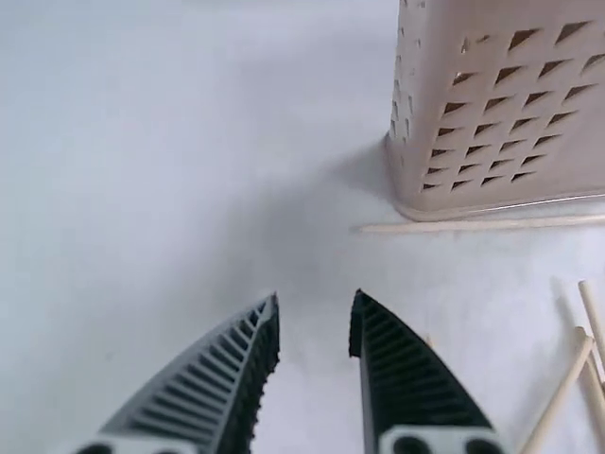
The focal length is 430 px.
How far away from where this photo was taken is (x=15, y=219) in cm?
28.7

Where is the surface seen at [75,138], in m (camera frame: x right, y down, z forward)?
(-0.166, -0.065, 0.312)

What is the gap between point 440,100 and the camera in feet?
0.53

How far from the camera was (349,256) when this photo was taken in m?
0.25

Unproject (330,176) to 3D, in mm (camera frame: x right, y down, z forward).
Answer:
(17, -33, 272)

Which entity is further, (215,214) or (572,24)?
(215,214)

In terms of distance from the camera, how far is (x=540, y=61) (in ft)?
0.49

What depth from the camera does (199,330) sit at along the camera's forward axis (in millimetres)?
238

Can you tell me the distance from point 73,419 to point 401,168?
0.22 metres

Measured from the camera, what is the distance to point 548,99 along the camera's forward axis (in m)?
0.17

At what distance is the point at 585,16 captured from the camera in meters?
0.14

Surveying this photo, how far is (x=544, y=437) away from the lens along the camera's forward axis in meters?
0.20

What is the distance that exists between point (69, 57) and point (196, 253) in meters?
0.22

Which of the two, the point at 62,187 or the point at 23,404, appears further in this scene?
the point at 62,187

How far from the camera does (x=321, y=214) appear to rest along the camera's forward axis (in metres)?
0.26

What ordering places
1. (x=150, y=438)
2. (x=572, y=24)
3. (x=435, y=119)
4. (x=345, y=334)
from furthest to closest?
(x=345, y=334) > (x=435, y=119) > (x=572, y=24) > (x=150, y=438)

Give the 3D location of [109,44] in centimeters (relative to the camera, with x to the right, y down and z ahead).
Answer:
(-16.0, -15.1, 35.4)

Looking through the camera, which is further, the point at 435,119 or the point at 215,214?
the point at 215,214

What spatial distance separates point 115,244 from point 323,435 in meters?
0.17

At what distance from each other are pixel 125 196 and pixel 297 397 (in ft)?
0.56

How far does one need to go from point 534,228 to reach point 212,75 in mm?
244

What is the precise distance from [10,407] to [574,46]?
1.019 feet

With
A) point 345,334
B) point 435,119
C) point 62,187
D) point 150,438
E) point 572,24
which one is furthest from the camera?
point 62,187
